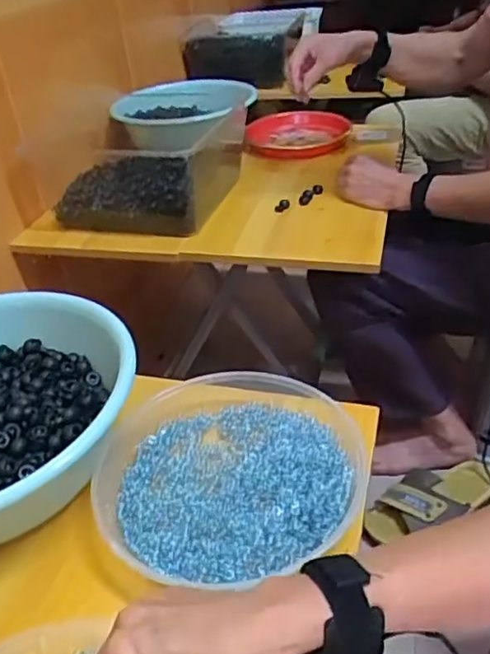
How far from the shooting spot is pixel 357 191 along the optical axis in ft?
3.09

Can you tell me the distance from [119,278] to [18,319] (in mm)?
584

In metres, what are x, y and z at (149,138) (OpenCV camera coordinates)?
(-0.185, -0.365, 1.148)

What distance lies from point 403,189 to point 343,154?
0.935ft

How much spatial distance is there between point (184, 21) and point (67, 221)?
0.91 meters

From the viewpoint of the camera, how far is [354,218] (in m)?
0.94

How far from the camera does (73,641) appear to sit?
43.0cm

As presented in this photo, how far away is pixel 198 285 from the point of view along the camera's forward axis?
1.26m

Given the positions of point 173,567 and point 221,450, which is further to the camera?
point 221,450

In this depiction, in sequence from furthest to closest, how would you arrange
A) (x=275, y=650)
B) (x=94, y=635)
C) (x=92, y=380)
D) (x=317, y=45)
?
(x=317, y=45), (x=92, y=380), (x=94, y=635), (x=275, y=650)

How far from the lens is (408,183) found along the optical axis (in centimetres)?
90.5

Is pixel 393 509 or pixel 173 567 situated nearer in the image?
pixel 173 567

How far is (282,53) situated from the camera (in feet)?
5.06

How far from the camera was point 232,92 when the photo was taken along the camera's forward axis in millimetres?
1193

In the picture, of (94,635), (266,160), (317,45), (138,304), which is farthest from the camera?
(138,304)

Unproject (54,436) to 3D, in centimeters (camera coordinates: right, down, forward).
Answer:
(-16.9, 9.7, 53.1)

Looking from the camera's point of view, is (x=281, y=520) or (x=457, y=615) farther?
(x=281, y=520)

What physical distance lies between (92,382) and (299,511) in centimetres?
25.6

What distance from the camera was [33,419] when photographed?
1.769 feet

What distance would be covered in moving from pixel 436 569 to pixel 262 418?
26.3 cm

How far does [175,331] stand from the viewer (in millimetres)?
1344

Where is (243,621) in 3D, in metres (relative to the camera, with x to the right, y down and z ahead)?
(-0.001, 0.161, 0.330)

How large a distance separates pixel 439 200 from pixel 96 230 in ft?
1.72
